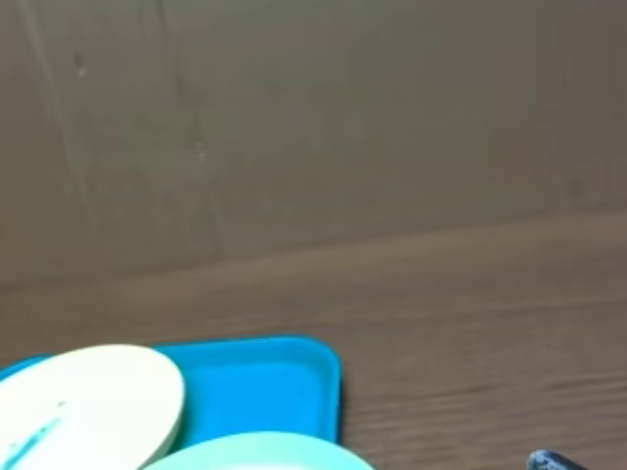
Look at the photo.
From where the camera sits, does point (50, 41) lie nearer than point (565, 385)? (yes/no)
No.
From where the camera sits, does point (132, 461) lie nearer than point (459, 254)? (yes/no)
Yes.
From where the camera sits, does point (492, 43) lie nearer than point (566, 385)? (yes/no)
No.
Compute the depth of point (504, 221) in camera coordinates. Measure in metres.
About 0.609 m.
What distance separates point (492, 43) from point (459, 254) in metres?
About 0.185 m.
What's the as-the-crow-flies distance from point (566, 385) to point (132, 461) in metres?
About 0.269 m.
